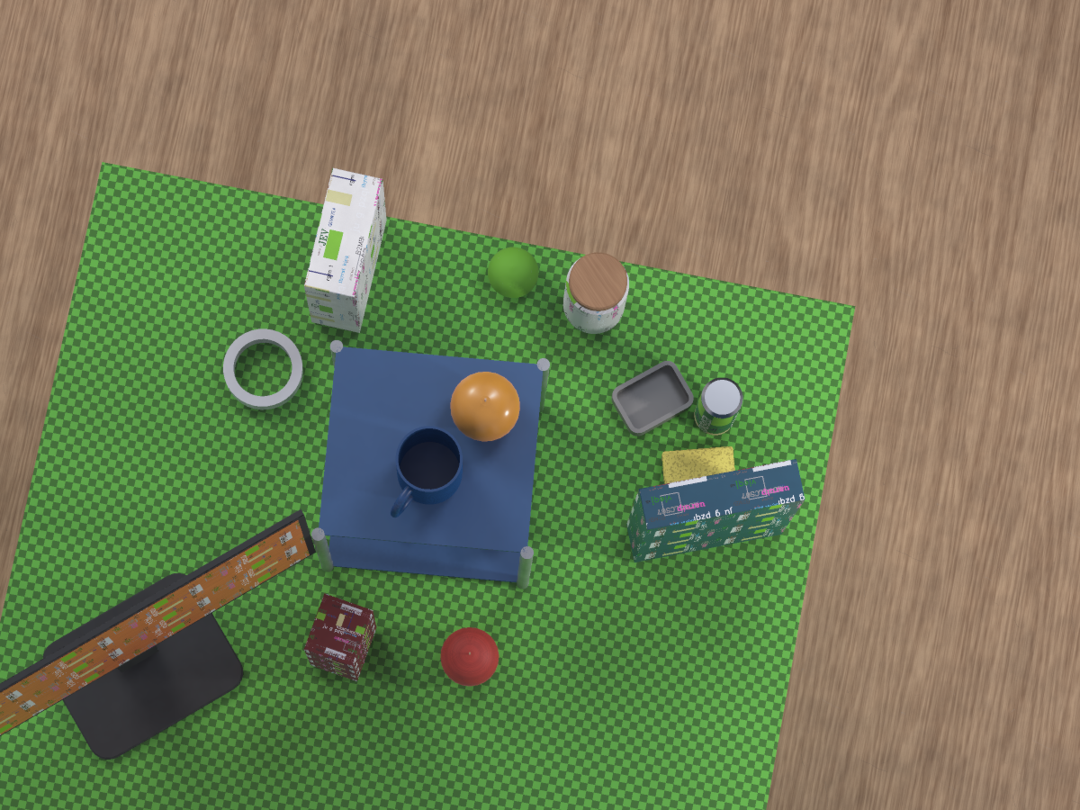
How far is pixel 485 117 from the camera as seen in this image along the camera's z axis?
516.6 cm

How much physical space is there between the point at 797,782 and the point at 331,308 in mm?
1225

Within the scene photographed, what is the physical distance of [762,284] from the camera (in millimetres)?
5129

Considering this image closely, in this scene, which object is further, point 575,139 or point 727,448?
point 575,139

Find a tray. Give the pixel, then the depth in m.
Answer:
(652,398), 4.332 m

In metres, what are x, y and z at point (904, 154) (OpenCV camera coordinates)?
(0.570, -0.391, 5.172)

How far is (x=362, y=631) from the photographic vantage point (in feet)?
13.38

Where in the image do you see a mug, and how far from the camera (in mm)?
(427, 467), 4012 mm

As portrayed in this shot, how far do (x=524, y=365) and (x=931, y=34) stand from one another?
1431 mm

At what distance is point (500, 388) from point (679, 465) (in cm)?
41.3

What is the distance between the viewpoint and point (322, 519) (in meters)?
4.00

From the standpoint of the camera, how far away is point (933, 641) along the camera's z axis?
503.6cm

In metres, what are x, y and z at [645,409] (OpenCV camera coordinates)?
(0.138, 0.005, 4.329)

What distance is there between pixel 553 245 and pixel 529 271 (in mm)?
835

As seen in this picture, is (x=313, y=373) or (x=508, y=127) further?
(x=508, y=127)

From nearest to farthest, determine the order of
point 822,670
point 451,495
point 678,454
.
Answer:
point 451,495 → point 678,454 → point 822,670

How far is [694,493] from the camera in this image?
157.85 inches

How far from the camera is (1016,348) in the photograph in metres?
5.12

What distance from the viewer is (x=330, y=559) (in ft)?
13.79
